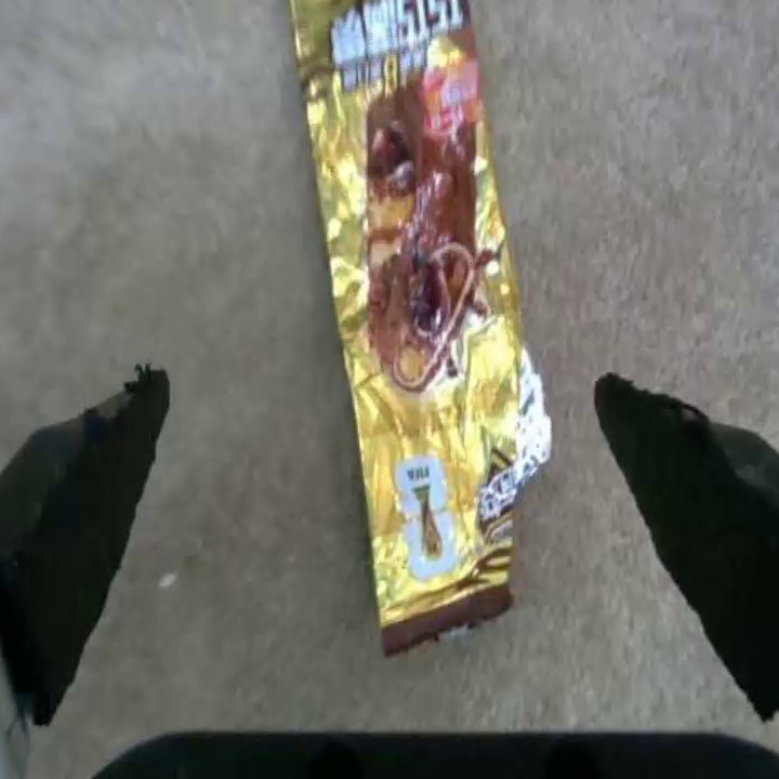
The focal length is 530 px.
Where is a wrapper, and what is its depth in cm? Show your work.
Pixel: (448, 396)
Endpoints: (339, 327), (519, 300)
Size in the image = √((519 - 339)² + (327 - 300)²) = 182 px
Actual size ≈ 7.2 cm
Depth = focal length × actual size / size in the image = 530 × 7.2 / 182 = 21.0 cm
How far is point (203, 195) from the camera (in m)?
0.213
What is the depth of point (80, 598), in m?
0.085
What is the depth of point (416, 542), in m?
0.200
